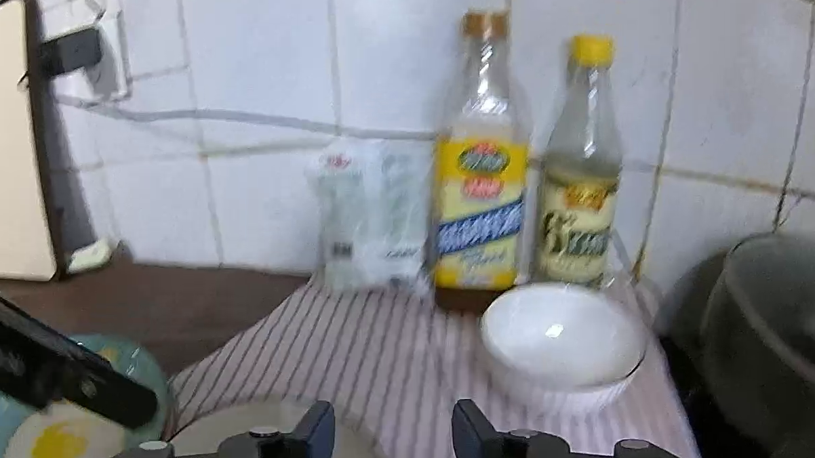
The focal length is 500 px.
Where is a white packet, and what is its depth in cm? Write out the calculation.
Pixel: (371, 183)
Edge pixels: (372, 139), (372, 287)
Span in the image = 287 − 139 = 148 px
Real span ≈ 13.6 cm
Distance = focal length × real span ÷ span in the image = 500 × 13.6 ÷ 148 = 45.9 cm
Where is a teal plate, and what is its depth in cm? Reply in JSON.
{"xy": [9, 452], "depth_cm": 26.9}
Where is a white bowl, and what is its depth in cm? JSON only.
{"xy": [559, 348], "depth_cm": 37.7}
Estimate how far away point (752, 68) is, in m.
0.348
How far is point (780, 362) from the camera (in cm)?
25.3
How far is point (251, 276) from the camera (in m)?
0.519
